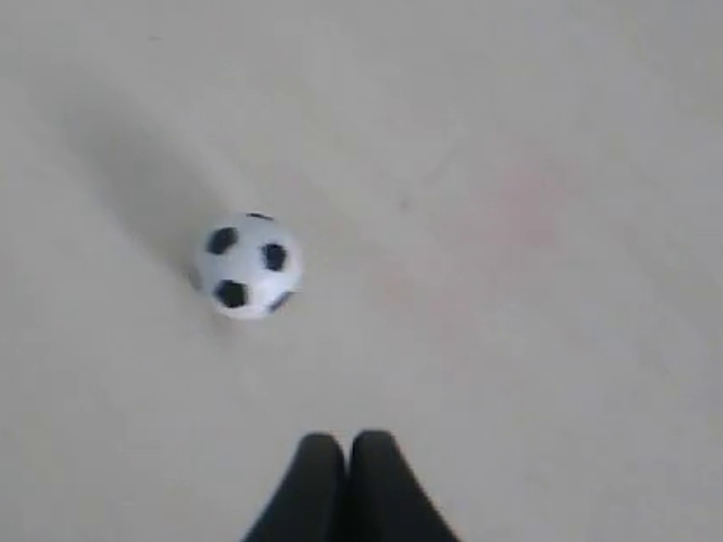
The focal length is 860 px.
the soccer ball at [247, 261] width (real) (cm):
3
